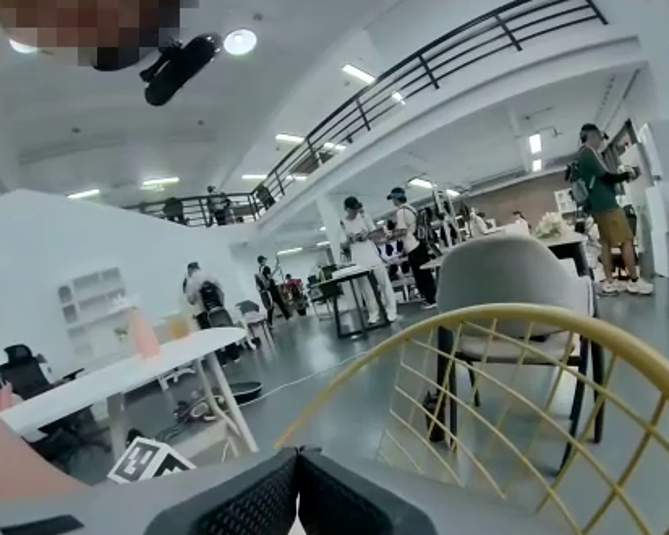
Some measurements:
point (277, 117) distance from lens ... 5.83 m
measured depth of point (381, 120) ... 4.06 m
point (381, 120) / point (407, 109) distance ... 0.95 m
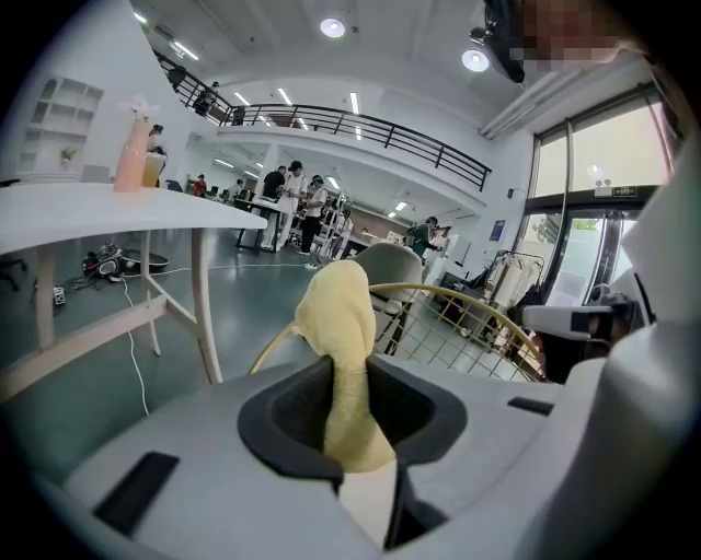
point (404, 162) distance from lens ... 2.98 m
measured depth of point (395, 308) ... 1.00 m
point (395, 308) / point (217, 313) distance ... 1.17 m
